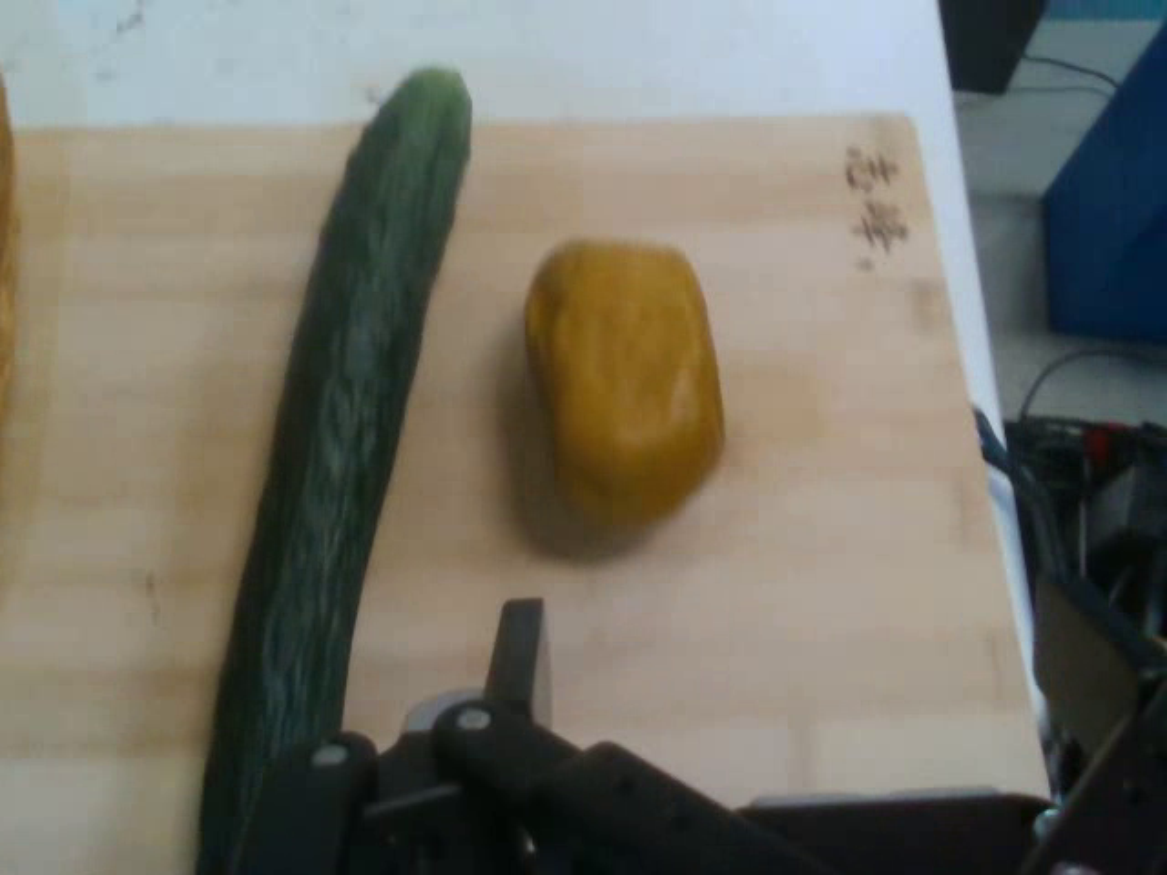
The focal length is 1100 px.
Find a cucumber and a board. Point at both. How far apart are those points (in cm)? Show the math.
Cucumber: pixel (338, 474), depth ≈ 32.0 cm
Board: pixel (839, 549), depth ≈ 35.3 cm
Gap across the image ≈ 15.5 cm
Depth gap = 35.3 - 32.0 = 3.3 cm
Total distance = √(gap across the image² + depth gap²) = √(15.5² + 3.3²) = 15.8 cm
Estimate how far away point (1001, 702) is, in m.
0.336
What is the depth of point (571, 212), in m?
0.404
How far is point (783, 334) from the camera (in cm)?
38.5
